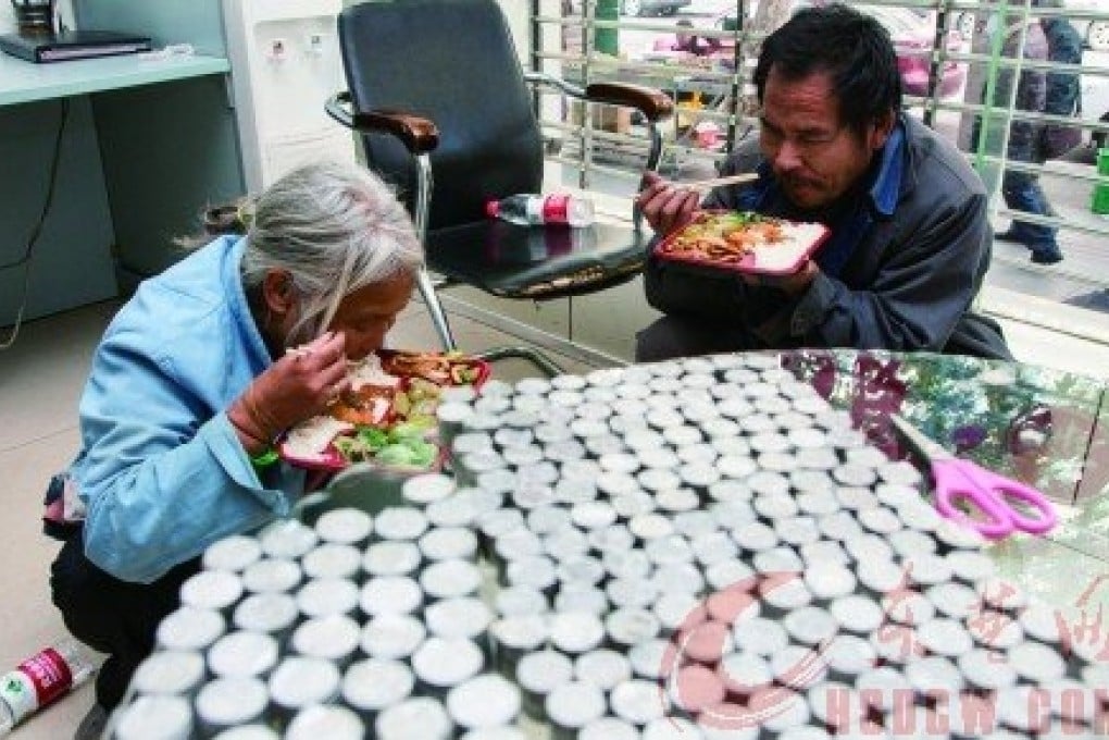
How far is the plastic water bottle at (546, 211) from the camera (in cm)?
224.4
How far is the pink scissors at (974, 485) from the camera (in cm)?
101.0
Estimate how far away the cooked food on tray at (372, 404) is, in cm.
106.4
